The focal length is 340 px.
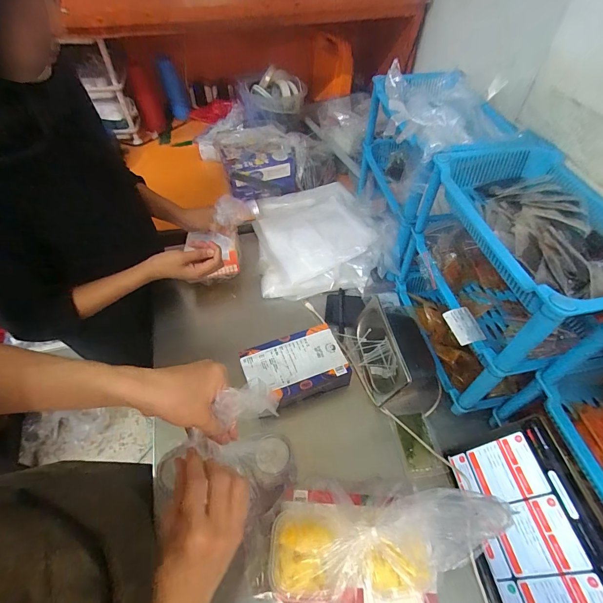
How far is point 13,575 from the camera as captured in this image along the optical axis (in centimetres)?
26.4

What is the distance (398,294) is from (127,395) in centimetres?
55.6

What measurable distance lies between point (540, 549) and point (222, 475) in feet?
1.320

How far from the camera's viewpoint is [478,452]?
0.507m

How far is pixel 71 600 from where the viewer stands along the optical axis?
0.295 metres

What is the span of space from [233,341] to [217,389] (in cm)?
40.9

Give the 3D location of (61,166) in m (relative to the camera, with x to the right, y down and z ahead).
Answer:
(-0.323, -0.182, 0.458)

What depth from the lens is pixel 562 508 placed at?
41.0 centimetres

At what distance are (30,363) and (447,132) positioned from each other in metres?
0.732

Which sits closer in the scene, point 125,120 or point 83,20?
point 83,20

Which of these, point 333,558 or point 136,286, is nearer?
point 333,558

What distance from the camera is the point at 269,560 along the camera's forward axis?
367 mm

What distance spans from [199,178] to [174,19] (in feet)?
1.371

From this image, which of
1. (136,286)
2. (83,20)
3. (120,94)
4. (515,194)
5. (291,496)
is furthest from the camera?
(120,94)

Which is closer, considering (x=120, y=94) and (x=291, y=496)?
(x=291, y=496)

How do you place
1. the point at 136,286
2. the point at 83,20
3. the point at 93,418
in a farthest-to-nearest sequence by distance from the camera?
the point at 93,418
the point at 83,20
the point at 136,286

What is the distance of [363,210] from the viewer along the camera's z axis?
2.584 feet

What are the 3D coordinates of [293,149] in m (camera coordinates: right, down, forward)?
(-0.021, -0.416, 0.929)

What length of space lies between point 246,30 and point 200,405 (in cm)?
101.9

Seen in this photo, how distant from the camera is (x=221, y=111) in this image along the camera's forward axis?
125.1 centimetres

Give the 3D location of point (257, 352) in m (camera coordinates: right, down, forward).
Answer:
(-0.079, 0.092, 0.607)

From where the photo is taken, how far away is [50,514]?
1.060ft

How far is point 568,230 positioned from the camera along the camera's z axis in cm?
44.4
